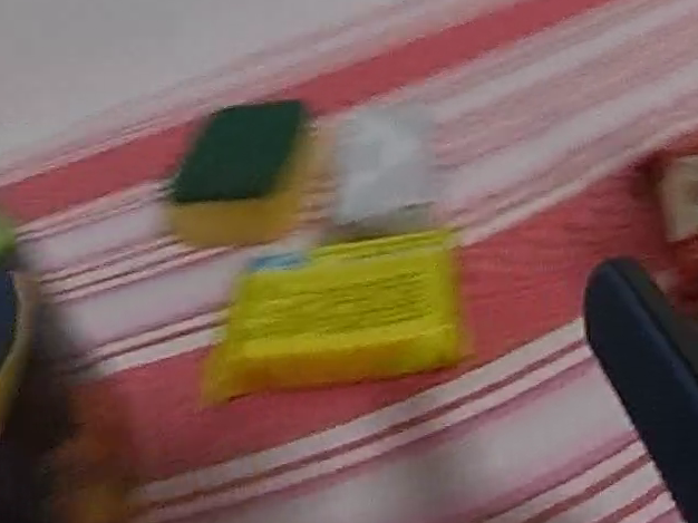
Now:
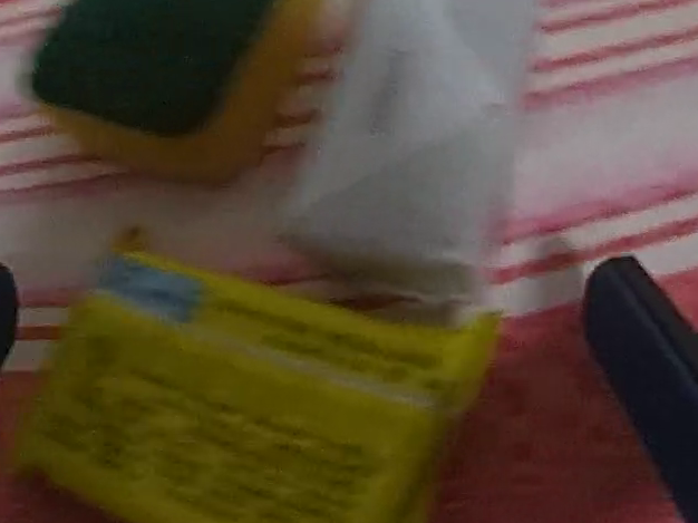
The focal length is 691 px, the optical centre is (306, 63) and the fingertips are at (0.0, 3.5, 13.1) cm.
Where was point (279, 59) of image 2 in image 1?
[299, 176]
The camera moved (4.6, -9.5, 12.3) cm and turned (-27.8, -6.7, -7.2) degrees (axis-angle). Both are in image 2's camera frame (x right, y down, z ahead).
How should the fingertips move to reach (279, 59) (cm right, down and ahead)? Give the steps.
In image 1: (299, 176)
Lens distortion: small
Without the rotation = (299, 176) rotated by (27.8, 6.7, 7.2) degrees = (390, -165)
Disparity in y = -165 - 59 = -224 px
Pixels from centre = -165 - 63 = -228 px
Depth = (focal length * move down - pixels from centre * move ahead) / disparity = (691 * (-9.5) - (-228) * 12.3) / (-224) = (-6564.5 - (-2804.4)) / (-224) = -3760.1 / (-224) = 16.8 cm
Right of the camera = (x - centre x) * depth / focal length = (279 - 306) * 16.8 / 691 = -0.7 cm
Down from the camera = (y - centre y) * depth / focal length = (59 - 63) * 16.8 / 691 = -0.1 cm
Offset = (right, down, depth) - fingertips = (-0.7, -0.1, 16.8) - (0.0, 3.5, 13.1) = (-0.7, -3.6, 3.7) cm
Between the fingers? no
